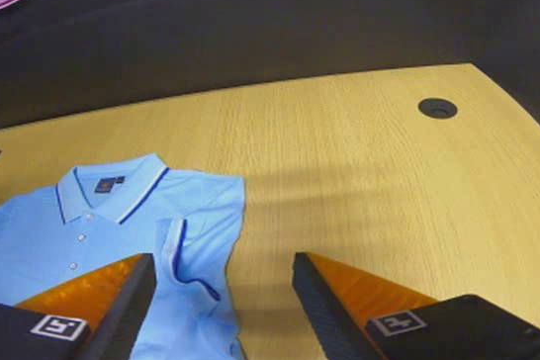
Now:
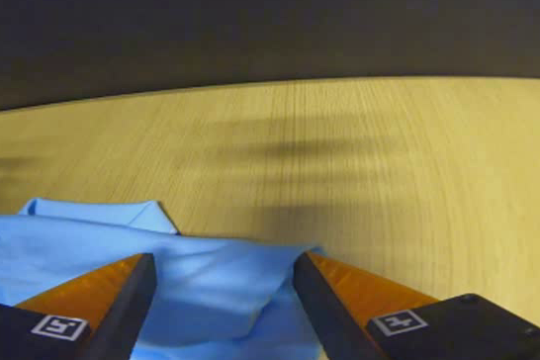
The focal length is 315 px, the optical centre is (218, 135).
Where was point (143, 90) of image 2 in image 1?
[136, 102]
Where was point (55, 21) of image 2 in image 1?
[82, 57]
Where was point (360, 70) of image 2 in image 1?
[272, 78]
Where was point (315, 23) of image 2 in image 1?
[237, 52]
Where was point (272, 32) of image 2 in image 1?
[213, 59]
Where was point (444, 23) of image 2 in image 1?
[318, 41]
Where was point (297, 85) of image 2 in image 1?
[234, 91]
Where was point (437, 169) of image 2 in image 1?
[315, 126]
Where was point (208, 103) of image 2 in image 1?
[179, 106]
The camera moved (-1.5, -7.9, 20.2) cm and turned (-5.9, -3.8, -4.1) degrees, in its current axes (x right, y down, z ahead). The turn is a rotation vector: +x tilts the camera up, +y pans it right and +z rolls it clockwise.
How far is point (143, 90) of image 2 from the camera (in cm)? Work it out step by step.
Match in image 1: (136, 102)
Lens distortion: too large to triangulate
Depth by eye ≈ 39.6 cm
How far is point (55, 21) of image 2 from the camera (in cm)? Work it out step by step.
Match in image 1: (82, 57)
Lens distortion: too large to triangulate
Depth by eye ≈ 28.3 cm
